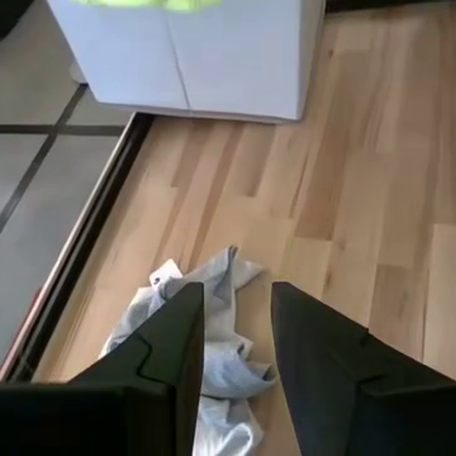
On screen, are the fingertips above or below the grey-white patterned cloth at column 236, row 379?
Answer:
In the shot, the fingertips are above the grey-white patterned cloth at column 236, row 379.
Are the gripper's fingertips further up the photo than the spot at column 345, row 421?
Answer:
Yes.
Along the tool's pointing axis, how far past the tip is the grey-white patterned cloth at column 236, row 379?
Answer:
About 18.4 centimeters, forward only.
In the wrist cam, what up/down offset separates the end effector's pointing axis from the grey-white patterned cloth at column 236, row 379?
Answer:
Moving 17.8 centimeters down aligns it.
